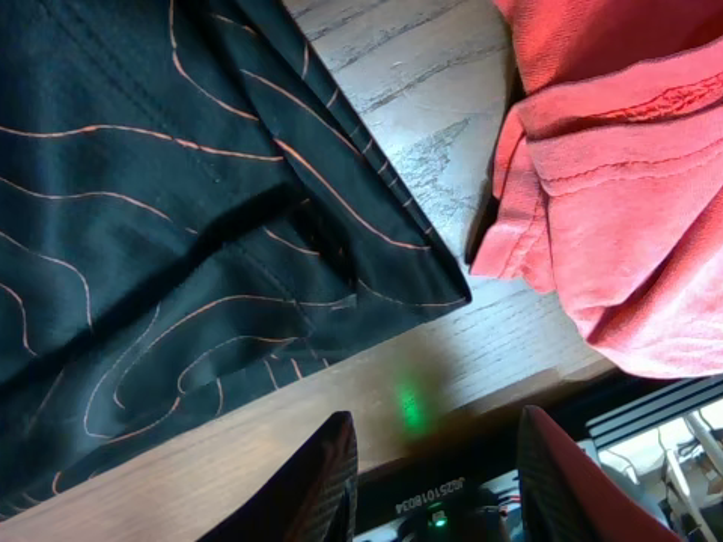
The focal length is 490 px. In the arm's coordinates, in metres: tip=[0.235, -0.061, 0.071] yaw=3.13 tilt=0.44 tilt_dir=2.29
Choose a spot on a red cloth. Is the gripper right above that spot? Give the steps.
Red cloth: at (707, 182)
Going straight down, the gripper lands at: (356, 207)
Offset right in the image ≈ 0.088 m
Offset up in the image ≈ 0.019 m
Image right, in the arm's axes = (cos(yaw), sin(yaw)) = (cos(3.13), sin(3.13)) = (-1.000, 0.012)
Image up, in the arm's axes = (-sin(yaw), cos(yaw)) = (-0.012, -1.000)
Move = offset right * image right + offset up * image up = 0.088 * (-1.000, 0.012) + 0.019 * (-0.012, -1.000) = (-0.088, -0.018) m
New position = tip + move = (0.235, -0.061) + (-0.088, -0.018) = (0.147, -0.079) m
Distance to move = sqrt((-0.088)^2 + (-0.018)^2) = 0.090 m
Lined up (within 0.02 m)? 0.090 >= 0.02, so no
